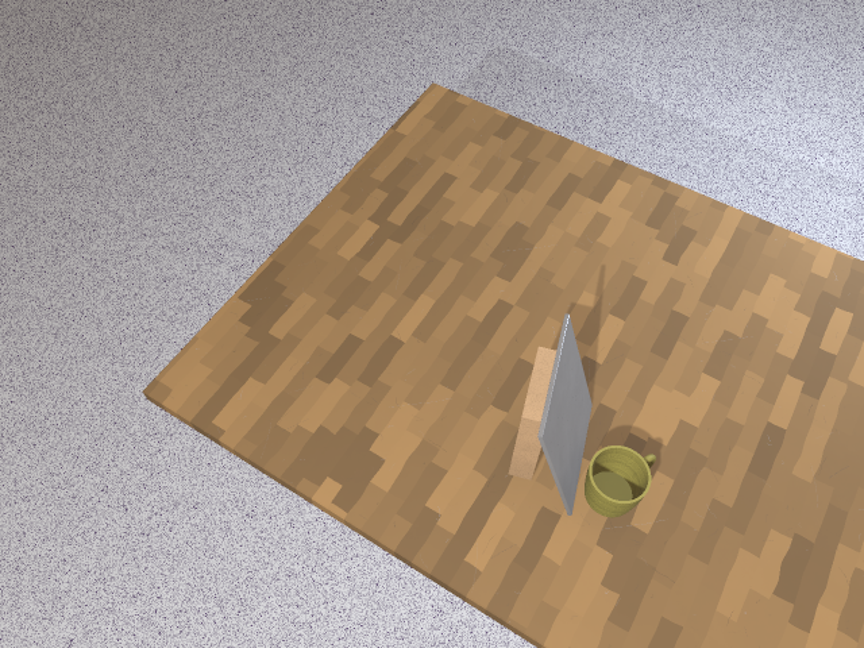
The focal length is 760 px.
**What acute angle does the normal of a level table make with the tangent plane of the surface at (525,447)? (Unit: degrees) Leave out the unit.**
0

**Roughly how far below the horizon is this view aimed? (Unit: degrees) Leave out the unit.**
57

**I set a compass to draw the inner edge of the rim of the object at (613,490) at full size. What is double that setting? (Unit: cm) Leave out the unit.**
7.4

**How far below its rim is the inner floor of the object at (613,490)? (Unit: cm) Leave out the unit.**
6.9

